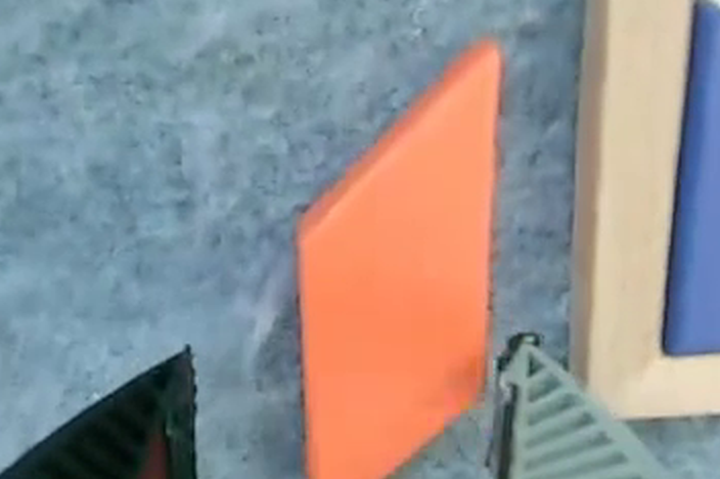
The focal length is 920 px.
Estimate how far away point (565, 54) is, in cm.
11.9
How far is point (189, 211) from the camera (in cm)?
12.9
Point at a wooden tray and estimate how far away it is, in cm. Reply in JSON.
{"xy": [635, 62], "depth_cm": 11.1}
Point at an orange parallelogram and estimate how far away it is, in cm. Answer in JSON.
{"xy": [401, 287], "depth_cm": 12.5}
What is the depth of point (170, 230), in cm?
13.1
